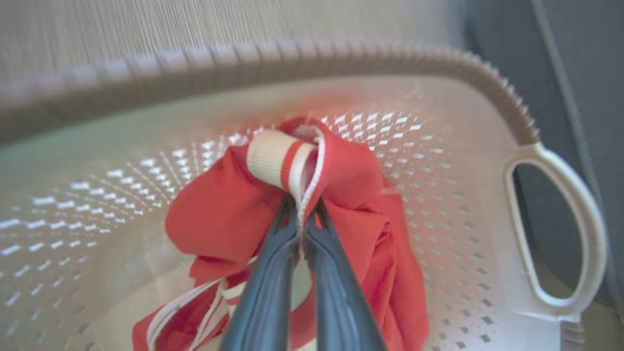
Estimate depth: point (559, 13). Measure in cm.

25cm

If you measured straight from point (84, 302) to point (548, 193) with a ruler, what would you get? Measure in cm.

50cm

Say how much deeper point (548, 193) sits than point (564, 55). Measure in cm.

5cm

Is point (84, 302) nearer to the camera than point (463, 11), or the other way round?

Point (84, 302)

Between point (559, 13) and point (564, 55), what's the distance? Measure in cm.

5cm

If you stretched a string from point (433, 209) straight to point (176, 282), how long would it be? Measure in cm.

22cm

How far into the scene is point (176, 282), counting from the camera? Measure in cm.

19cm

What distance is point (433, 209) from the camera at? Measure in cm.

19cm

